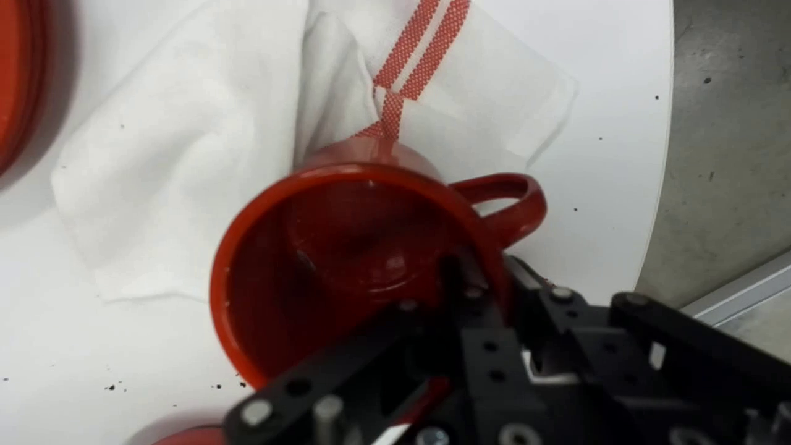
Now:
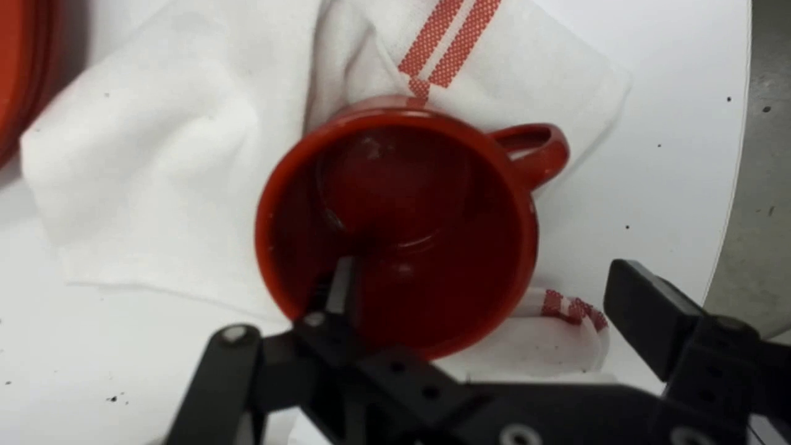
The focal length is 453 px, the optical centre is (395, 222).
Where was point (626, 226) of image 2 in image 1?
[575, 208]
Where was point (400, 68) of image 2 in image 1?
[377, 79]
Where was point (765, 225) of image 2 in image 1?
[706, 190]
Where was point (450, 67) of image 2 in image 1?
[422, 76]
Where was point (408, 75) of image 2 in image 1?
[384, 86]
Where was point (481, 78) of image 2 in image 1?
[450, 86]
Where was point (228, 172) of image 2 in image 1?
[225, 177]
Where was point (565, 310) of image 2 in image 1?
hidden
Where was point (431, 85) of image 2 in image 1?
[405, 97]
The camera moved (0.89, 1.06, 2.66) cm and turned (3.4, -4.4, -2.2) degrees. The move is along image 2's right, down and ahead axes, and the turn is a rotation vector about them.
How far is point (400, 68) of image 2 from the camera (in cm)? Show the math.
Same point in image 1: (377, 79)
Lens distortion: small
With the camera's turn undone = (377, 79) rotated by (-3.4, 4.4, 2.2) degrees = (417, 108)
Shift in y = 108 - 68 = 40 px
Pixels from centre = 108 - 222 = -114 px
Depth = (focal length * move down - pixels from centre * move ahead) / shift = (453 * 1.06 - (-114) * 2.66) / 40 = (480.18 - (-303.24)) / 40 = 783.42 / 40 = 19.6 cm
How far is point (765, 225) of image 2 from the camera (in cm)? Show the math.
Same point in image 1: (706, 190)
Lens distortion: small
With the camera's turn undone = (706, 190) rotated by (-3.4, 4.4, 2.2) degrees = (760, 229)
Shift in x = 760 - 765 = -5 px, too small to triangulate
Depth by eye: about 111.2 cm
